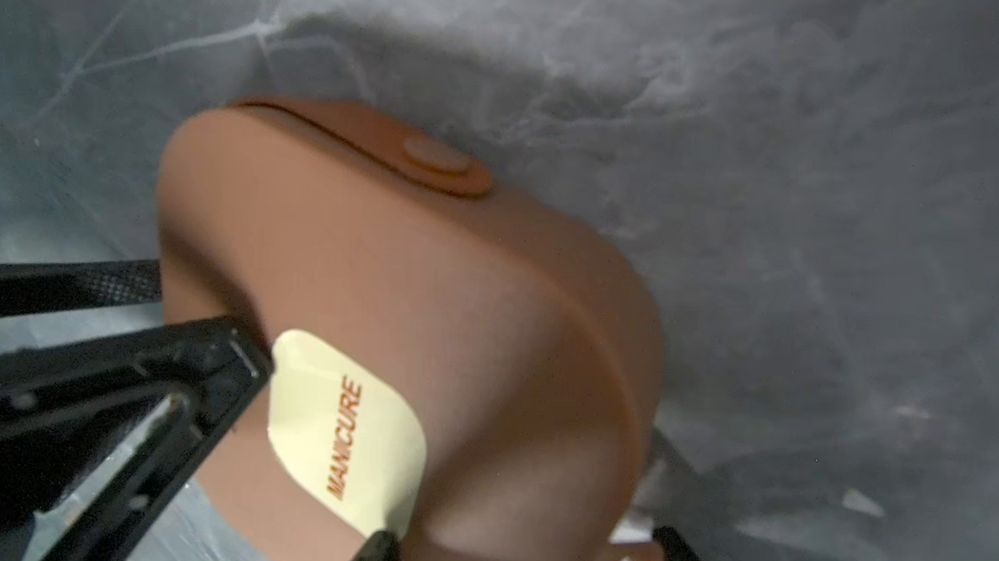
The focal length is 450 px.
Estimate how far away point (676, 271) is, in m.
0.080
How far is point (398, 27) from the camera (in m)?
0.088
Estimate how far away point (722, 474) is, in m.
0.088
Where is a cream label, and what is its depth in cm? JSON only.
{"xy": [348, 418], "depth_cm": 8.7}
